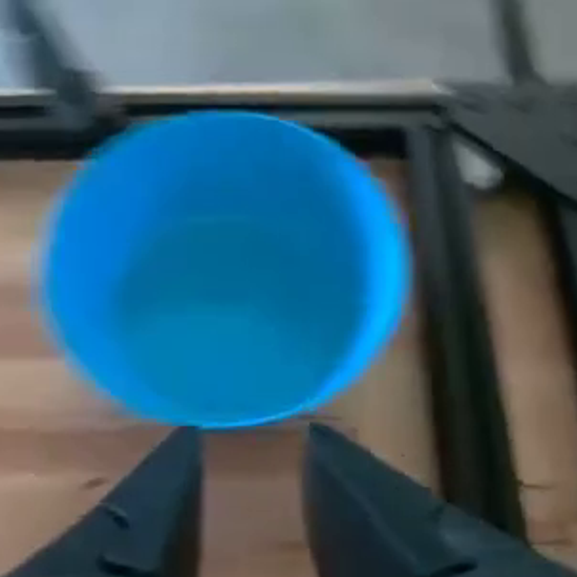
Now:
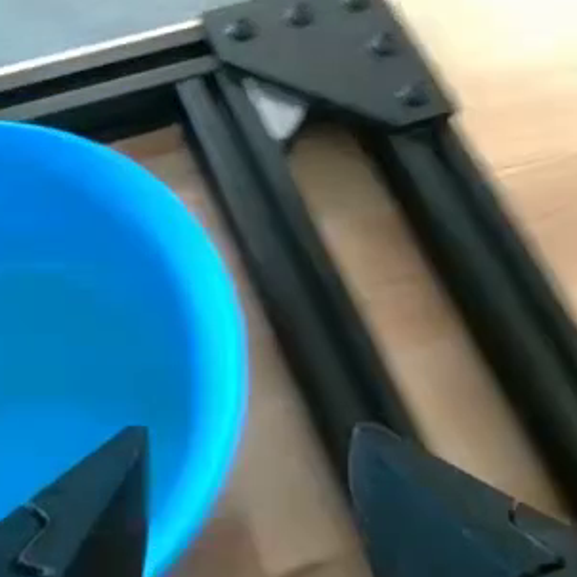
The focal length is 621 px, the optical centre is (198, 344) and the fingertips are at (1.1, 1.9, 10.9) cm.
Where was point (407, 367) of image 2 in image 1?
[514, 375]
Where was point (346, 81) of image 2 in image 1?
[542, 157]
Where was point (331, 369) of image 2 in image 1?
[454, 354]
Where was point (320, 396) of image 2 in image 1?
[442, 370]
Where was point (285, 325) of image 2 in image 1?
[435, 319]
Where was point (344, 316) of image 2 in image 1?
[477, 324]
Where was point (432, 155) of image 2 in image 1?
out of view
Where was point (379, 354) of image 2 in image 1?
[495, 358]
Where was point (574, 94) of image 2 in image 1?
out of view
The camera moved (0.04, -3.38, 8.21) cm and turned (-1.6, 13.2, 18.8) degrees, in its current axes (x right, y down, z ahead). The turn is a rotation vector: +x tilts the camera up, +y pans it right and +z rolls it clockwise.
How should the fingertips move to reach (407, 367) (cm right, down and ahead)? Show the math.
Same point in image 1: (514, 375)
Lens distortion: small
Corrected for the turn = (514, 375) rotated by (1.6, -13.2, -18.8) degrees = (344, 283)
Parallax in y = 283 − 367 = -84 px
Pixels from centre = 283 − 344 = -61 px
Depth = (focal length × move down − pixels from centre × move ahead) ÷ parallax = (621 × (-3.38) − (-61) × 8.21) ÷ (-84) = (-2098.98 − (-500.81)) ÷ (-84) = -1598.17 ÷ (-84) = 19.0 cm
Right of the camera = (x − centre x) × depth ÷ focal length = (407 − 198) × 19.0 ÷ 621 = 6.4 cm
Down from the camera = (y − centre y) × depth ÷ focal length = (367 − 344) × 19.0 ÷ 621 = 0.7 cm
From the fingertips = (right, down, depth) − fingertips = (6.4, 0.7, 19.0) − (1.1, 1.9, 10.9) = (5.3, -1.2, 8.1) cm
Between the fingers? no
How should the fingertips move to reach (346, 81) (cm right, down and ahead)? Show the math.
Same point in image 1: (542, 157)
Lens distortion: small
Corrected for the turn = (542, 157) rotated by (1.6, -13.2, -18.8) degrees = (305, 82)
Parallax in x = 305 − 346 = -41 px
Pixels from centre = 305 − 198 = 107 px
Depth = (focal length × move right − pixels from centre × move ahead) ÷ parallax = (621 × 0.04 − 107 × 8.21) ÷ (-41) = (24.84 − 878.47) ÷ (-41) = -853.63 ÷ (-41) = 20.8 cm
Right of the camera = (x − centre x) × depth ÷ focal length = (346 − 198) × 20.8 ÷ 621 = 5.0 cm
Down from the camera = (y − centre y) × depth ÷ focal length = (81 − 344) × 20.8 ÷ 621 = -8.8 cm
From the fingertips = (right, down, depth) − fingertips = (5.0, -8.8, 20.8) − (1.1, 1.9, 10.9) = (3.9, -10.7, 9.9) cm
Between the fingers? no
